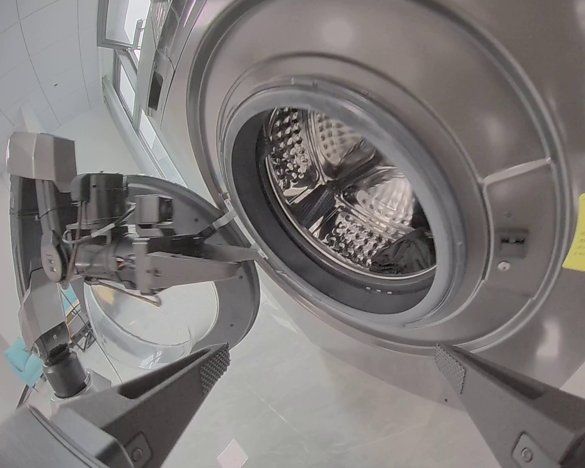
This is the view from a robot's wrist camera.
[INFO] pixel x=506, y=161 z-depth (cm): 7.9
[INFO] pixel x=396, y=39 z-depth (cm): 8.2
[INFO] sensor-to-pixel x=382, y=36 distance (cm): 8.5
